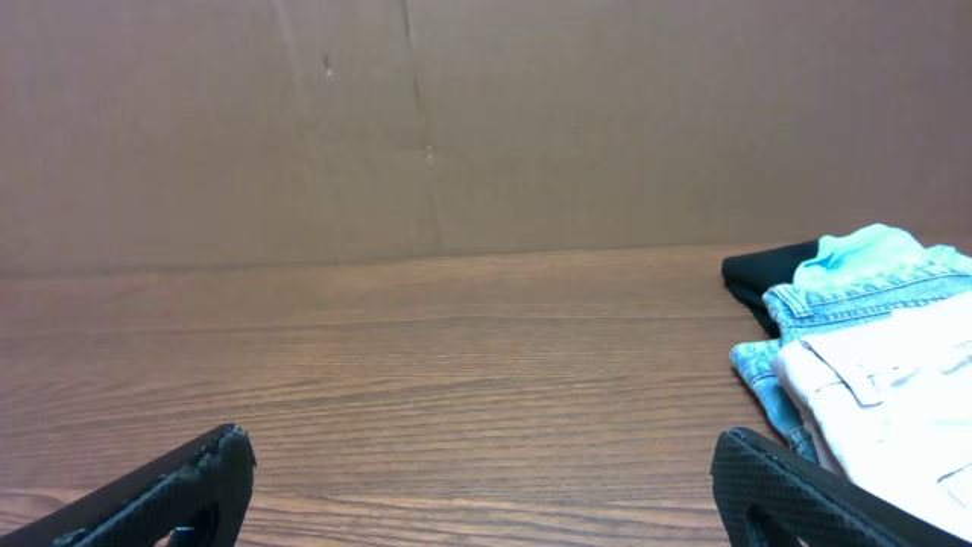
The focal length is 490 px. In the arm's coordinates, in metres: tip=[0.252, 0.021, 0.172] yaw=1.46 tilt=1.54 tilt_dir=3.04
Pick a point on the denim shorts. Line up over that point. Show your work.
Denim shorts: pixel (845, 303)
Going straight down, the gripper lands: below the image
Error right in the image ≈ 0.256 m
Error up in the image ≈ 0.249 m
Image right, in the arm's axes = (cos(yaw), sin(yaw)) = (cos(1.46), sin(1.46)) = (0.111, 0.994)
Image up, in the arm's axes = (-sin(yaw), cos(yaw)) = (-0.994, 0.111)
Move = error right × image right + error up × image up = 0.256 × (0.111, 0.994) + 0.249 × (-0.994, 0.111) = (-0.219, 0.282) m
Target = tip + move = (0.252, 0.021) + (-0.219, 0.282) = (0.033, 0.303) m
Length of the move = √((-0.219)² + 0.282²) = 0.357 m
Lined up before the move (within 0.02 m)? 0.357 ≥ 0.02, so no
